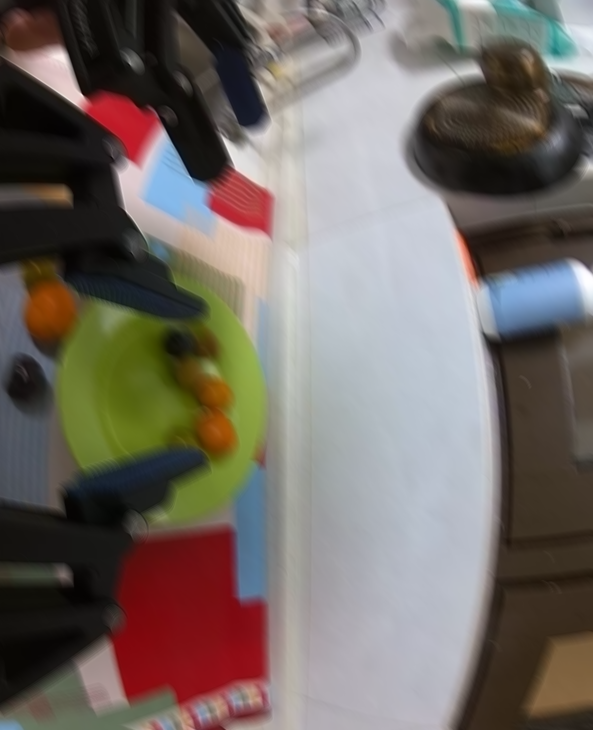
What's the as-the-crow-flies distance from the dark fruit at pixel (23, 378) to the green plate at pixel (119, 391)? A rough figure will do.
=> Around 9 centimetres
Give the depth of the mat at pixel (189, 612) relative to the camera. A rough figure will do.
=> Around 24 centimetres
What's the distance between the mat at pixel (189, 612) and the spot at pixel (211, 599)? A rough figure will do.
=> Around 3 centimetres
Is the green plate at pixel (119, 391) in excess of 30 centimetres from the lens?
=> No
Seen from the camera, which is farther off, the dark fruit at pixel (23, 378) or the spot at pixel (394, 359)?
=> The spot at pixel (394, 359)
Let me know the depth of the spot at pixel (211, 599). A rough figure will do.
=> Around 27 centimetres
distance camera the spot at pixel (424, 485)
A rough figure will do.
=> Around 27 centimetres
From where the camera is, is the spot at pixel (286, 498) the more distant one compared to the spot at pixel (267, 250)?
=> No
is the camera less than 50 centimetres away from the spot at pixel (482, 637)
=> Yes
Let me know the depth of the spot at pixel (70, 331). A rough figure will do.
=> Around 20 centimetres
